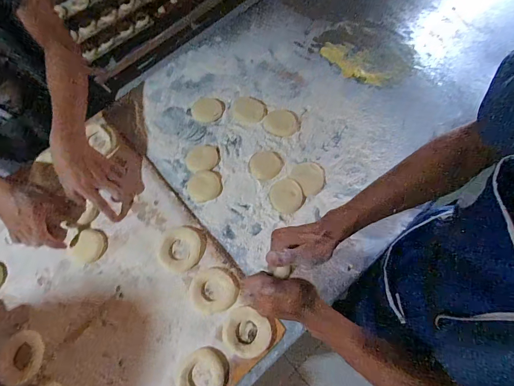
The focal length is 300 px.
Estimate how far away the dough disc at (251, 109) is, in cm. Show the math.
Opposite edges: (232, 110), (267, 110)
Actual span ≈ 7.6 cm
Span in the image = 267 − 232 = 35 px
Distance from the camera = focal length × actual span / span in the image = 300 × 7.6 / 35 = 65.1 cm
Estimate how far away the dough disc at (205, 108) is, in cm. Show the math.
Opposite edges: (190, 109), (224, 109)
Actual span ≈ 7.4 cm
Span in the image = 224 − 190 = 34 px
Distance from the camera = focal length × actual span / span in the image = 300 × 7.4 / 34 = 65.3 cm
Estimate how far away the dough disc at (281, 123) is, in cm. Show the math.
Opposite edges: (262, 123), (299, 123)
Actual span ≈ 7.7 cm
Span in the image = 299 − 262 = 37 px
Distance from the camera = focal length × actual span / span in the image = 300 × 7.7 / 37 = 62.4 cm
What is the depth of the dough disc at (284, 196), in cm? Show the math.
Opposite edges: (276, 181), (296, 211)
Actual span ≈ 6.9 cm
Span in the image = √((296 − 276)² + (211 − 181)²) = 36 px
Distance from the camera = focal length × actual span / span in the image = 300 × 6.9 / 36 = 57.5 cm
